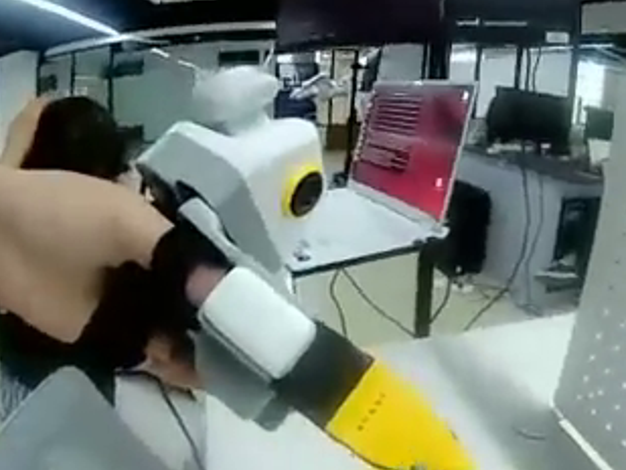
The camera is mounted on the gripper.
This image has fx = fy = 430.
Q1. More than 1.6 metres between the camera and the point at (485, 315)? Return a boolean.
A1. True

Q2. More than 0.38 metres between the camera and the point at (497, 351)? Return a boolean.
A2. True

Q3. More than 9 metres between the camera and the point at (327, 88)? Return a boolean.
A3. False

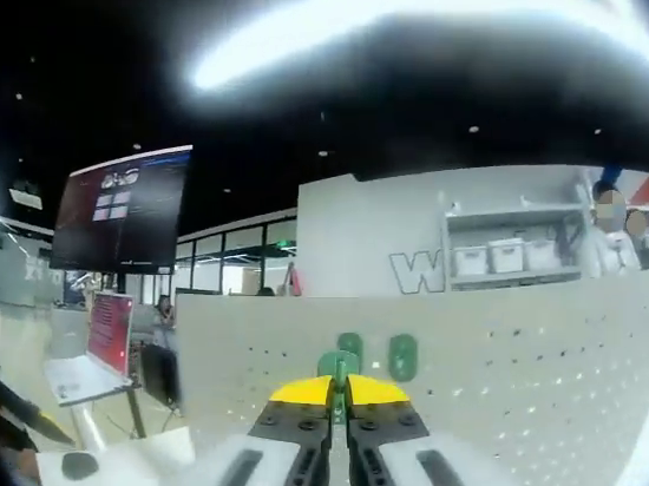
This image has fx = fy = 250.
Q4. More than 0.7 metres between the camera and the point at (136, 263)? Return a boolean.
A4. False

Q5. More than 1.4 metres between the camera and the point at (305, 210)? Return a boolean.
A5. True

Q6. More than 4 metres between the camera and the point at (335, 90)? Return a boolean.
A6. False

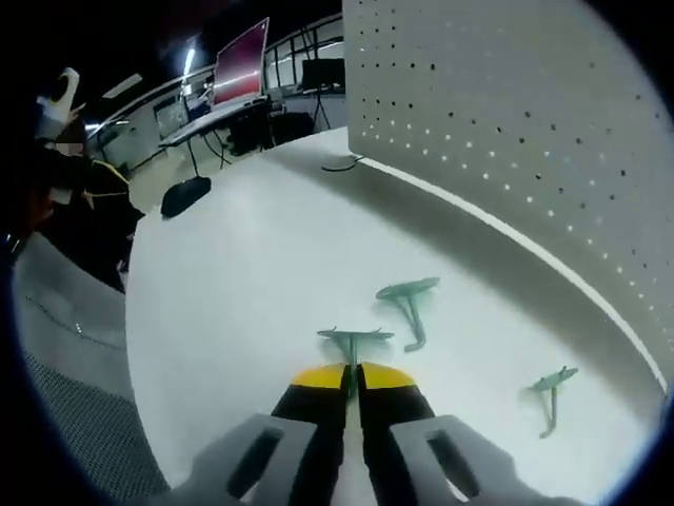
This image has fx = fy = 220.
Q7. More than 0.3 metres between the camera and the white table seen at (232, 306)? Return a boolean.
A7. False

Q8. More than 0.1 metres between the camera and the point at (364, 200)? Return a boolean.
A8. True

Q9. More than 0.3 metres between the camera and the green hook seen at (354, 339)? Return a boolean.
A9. False

